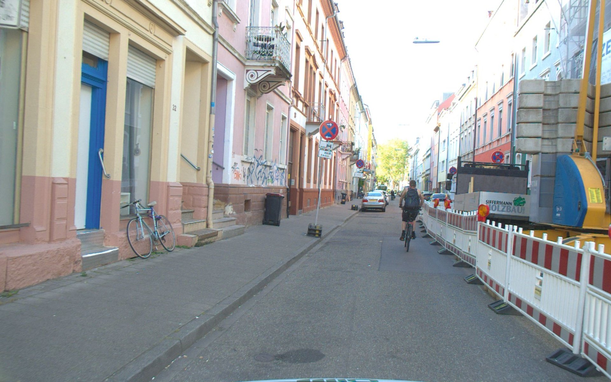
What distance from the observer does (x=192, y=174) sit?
11894 millimetres

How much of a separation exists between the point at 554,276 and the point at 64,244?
587 centimetres

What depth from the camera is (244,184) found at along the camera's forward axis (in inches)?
591

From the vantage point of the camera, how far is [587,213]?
29.5 ft

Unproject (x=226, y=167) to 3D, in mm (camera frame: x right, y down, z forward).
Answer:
(-2252, -512, 13736)

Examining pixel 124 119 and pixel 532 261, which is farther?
pixel 124 119

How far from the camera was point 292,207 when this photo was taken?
24.1m

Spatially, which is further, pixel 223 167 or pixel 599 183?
pixel 223 167

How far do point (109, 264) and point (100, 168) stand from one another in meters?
1.50

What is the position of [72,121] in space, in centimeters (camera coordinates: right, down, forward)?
(-316, -84, 680)

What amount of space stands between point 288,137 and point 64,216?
595 inches

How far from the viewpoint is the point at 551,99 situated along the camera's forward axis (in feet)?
35.3

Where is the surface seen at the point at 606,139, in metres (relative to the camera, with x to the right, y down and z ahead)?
(5.06, -0.78, 8.80)

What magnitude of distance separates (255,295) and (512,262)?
3.50 metres

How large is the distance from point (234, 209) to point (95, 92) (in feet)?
21.5

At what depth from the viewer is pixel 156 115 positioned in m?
9.65

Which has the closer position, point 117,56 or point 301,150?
point 117,56

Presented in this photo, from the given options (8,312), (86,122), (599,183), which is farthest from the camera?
(599,183)

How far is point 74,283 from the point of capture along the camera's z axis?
6.17 metres

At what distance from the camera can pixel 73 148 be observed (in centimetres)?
693

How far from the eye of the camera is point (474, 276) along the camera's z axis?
884 cm

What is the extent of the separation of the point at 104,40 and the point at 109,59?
0.28m

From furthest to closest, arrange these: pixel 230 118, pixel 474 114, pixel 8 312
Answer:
pixel 474 114
pixel 230 118
pixel 8 312
